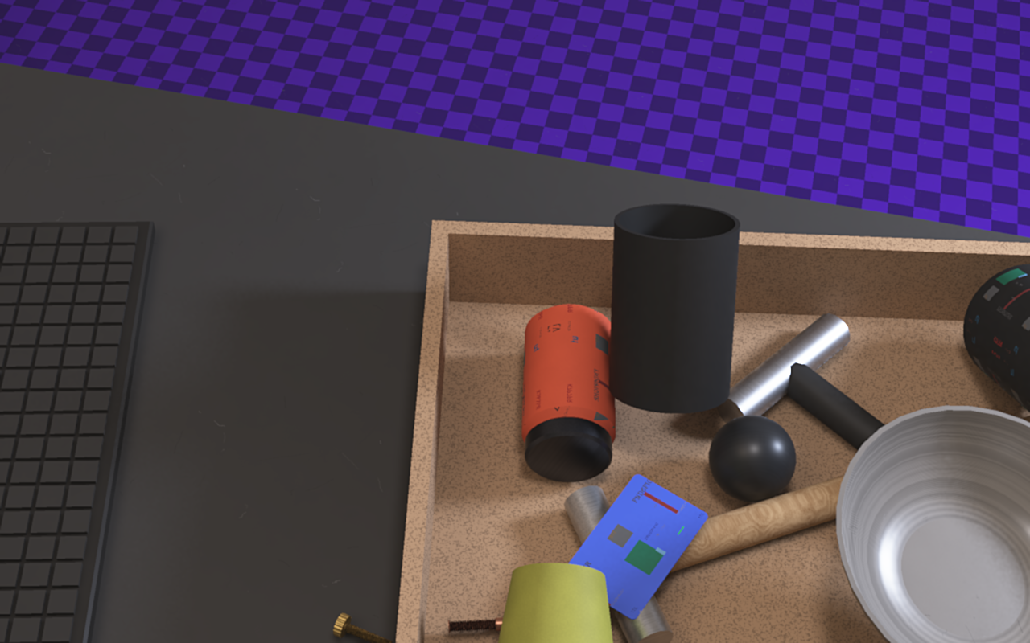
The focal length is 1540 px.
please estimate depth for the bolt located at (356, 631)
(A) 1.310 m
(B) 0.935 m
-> (B)
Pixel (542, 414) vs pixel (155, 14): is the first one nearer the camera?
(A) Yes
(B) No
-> (A)
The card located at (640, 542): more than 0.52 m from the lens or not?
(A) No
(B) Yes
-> (B)
